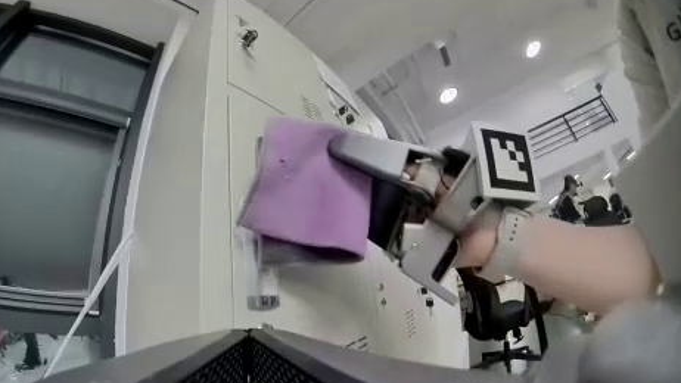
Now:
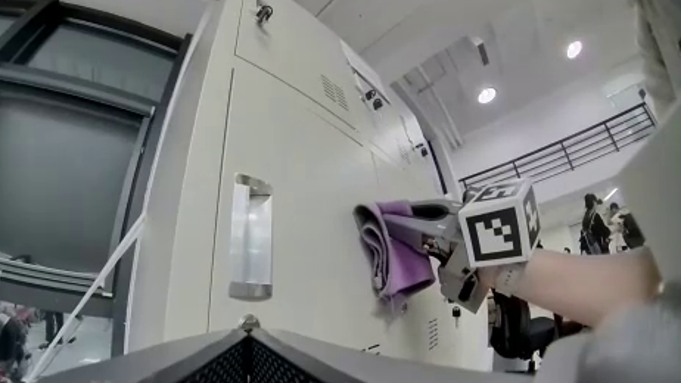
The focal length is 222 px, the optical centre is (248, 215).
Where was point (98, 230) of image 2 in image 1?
[77, 247]
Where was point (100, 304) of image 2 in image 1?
[87, 323]
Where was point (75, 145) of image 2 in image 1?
[50, 159]
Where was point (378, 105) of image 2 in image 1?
[350, 120]
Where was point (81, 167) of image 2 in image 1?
[57, 182]
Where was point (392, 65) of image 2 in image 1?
[358, 71]
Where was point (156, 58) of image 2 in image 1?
[128, 67]
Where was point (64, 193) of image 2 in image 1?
[40, 210]
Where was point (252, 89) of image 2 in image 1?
[245, 116]
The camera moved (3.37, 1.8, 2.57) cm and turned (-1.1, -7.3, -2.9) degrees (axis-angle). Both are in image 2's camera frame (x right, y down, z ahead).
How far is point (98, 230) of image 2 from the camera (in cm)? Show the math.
In image 1: (77, 247)
Lens distortion: too large to triangulate
Depth by eye ≈ 76.4 cm
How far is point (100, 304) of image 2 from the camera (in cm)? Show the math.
In image 1: (87, 323)
Lens distortion: too large to triangulate
Depth by eye ≈ 65.5 cm
